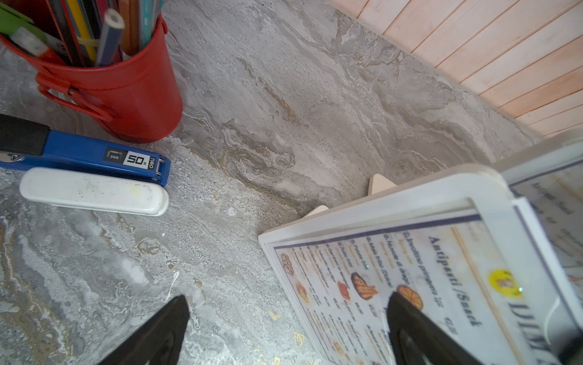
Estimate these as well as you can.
The old menu at (434, 259) vs. the red pencil cup at (128, 94): which is farther from the gripper fingertips?
red pencil cup
In the wrist camera image, does the old menu at (434, 259) need to be moved right or left to be at the blue stapler at (148, 165)?
left
compared to the blue stapler at (148, 165), is the old menu at (434, 259) farther from or closer to the camera?
closer
Regarding the picture, is the blue stapler at (148, 165) down or up from the old menu at (434, 259)?
up
